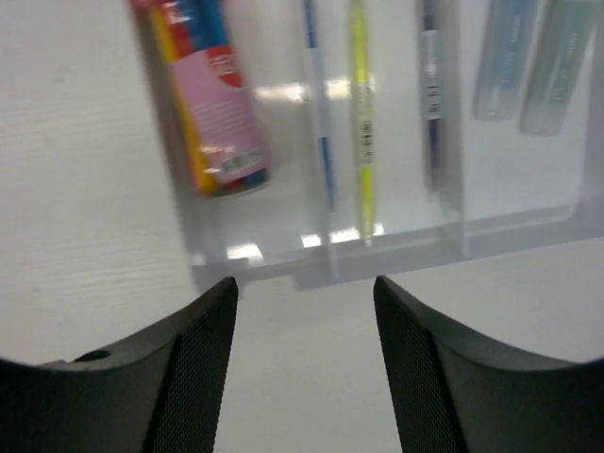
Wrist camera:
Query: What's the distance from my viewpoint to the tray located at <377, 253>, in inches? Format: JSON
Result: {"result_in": 9.8}
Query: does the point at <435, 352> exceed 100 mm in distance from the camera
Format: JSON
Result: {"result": false}
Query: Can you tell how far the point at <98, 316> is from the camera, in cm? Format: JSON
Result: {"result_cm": 24.3}
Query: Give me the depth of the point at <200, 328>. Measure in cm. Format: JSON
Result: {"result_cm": 9.7}
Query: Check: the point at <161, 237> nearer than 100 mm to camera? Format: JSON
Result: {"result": false}
